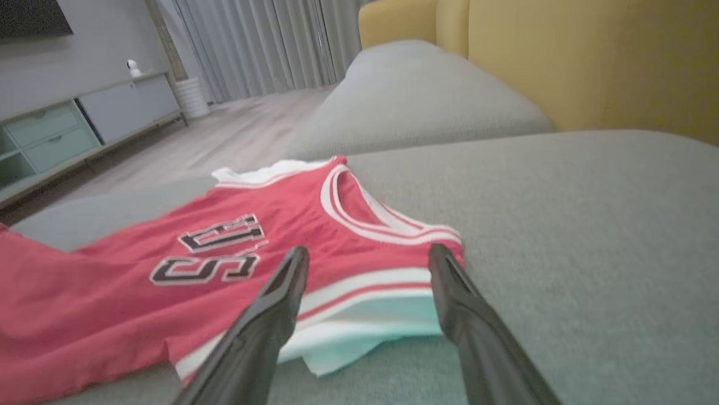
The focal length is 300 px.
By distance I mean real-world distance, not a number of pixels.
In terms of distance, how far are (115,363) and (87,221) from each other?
320mm

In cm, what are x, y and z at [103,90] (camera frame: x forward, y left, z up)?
(207.6, 174.7, 76.5)

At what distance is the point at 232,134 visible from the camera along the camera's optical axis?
228.3 centimetres

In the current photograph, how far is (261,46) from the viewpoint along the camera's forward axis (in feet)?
11.497

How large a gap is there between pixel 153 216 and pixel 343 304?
11.93 inches

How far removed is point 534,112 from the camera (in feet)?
1.906

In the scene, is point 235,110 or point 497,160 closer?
point 497,160

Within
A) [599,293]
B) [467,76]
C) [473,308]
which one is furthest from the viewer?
[467,76]

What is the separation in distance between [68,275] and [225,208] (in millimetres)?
132

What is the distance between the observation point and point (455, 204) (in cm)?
26.0

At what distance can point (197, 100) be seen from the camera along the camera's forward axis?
3093 millimetres

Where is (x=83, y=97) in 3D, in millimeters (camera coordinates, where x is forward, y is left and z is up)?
(1932, 1766, 675)

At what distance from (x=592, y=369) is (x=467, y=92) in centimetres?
65.7

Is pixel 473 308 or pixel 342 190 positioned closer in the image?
pixel 473 308

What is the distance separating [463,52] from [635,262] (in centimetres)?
157.3

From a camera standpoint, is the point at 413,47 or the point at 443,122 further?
the point at 413,47

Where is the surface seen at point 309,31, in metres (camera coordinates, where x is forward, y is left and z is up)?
(3.374, 0.540, 1.837)

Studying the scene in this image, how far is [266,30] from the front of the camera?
342.4cm

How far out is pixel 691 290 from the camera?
15.5 cm

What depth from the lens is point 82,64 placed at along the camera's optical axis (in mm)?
2203

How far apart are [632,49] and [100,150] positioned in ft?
8.695

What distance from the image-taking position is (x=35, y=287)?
0.212 metres

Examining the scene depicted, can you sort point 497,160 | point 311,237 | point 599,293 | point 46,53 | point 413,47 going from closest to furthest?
point 599,293, point 311,237, point 497,160, point 413,47, point 46,53
